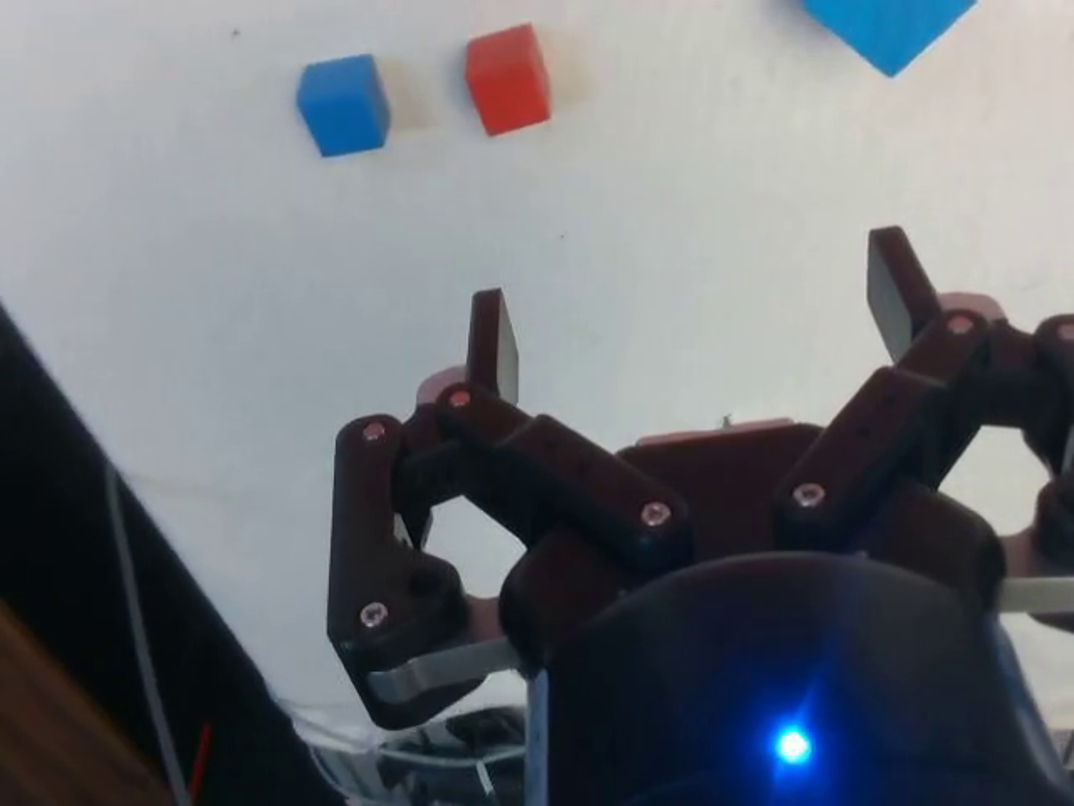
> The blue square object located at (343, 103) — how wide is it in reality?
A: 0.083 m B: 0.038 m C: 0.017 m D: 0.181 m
B: 0.038 m
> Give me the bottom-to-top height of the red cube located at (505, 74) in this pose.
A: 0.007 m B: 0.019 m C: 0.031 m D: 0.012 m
C: 0.031 m
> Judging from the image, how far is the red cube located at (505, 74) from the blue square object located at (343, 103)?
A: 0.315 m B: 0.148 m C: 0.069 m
C: 0.069 m
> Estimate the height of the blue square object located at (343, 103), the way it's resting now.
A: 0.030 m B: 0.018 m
A: 0.030 m
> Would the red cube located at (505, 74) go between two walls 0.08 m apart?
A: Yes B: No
A: Yes
